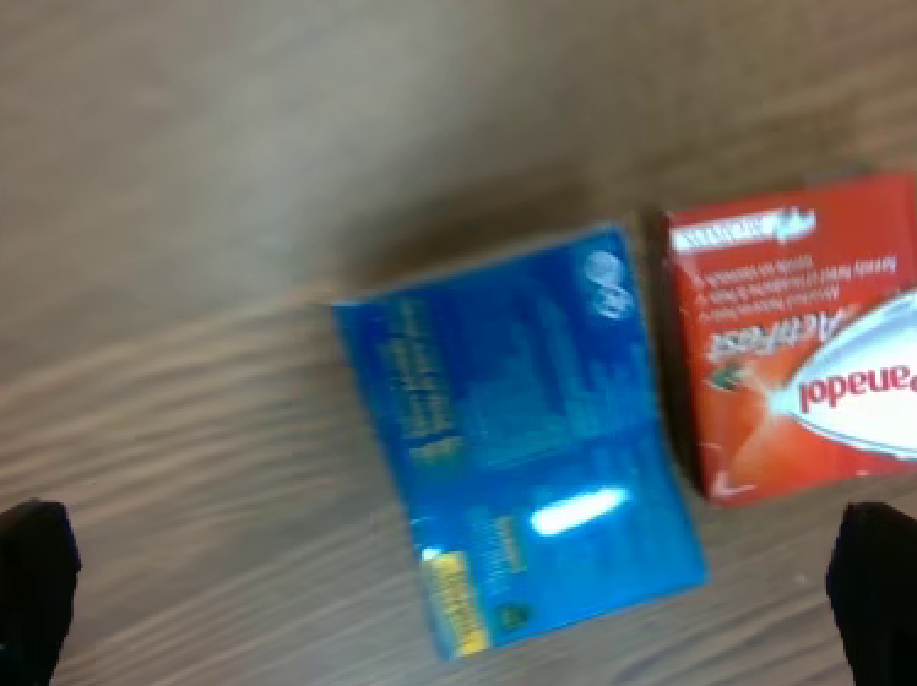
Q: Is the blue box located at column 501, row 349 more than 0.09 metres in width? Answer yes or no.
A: No
